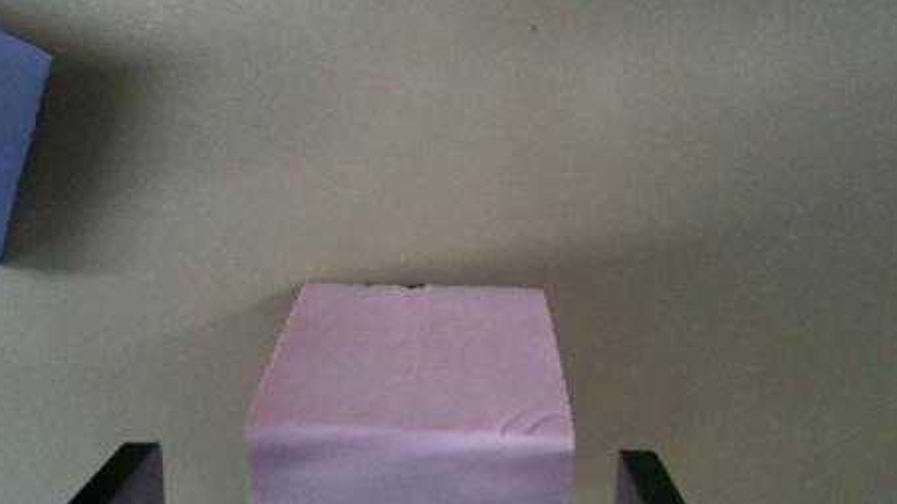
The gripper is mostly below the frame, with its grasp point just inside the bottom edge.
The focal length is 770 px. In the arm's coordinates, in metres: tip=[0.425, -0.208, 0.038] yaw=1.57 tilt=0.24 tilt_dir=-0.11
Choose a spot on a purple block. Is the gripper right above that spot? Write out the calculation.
Purple block: at (413, 427)
Where the gripper would land: (390, 487)
Offset right in the image ≈ 0.007 m
Offset up in the image ≈ 0.030 m
Image right, in the arm's axes = (cos(yaw), sin(yaw)) = (cos(1.57), sin(1.57)) = (0.001, 1.000)
Image up, in the arm's axes = (-sin(yaw), cos(yaw)) = (-1.000, 0.001)
Move = offset right × image right + offset up × image up = 0.007 × (0.001, 1.000) + 0.030 × (-1.000, 0.001) = (-0.030, 0.007) m
Target = tip + move = (0.425, -0.208) + (-0.030, 0.007) = (0.395, -0.201) m
Distance to move = √((-0.030)² + 0.007²) = 0.031 m
Lined up (within 0.02 m)? 0.031 ≥ 0.02, so no
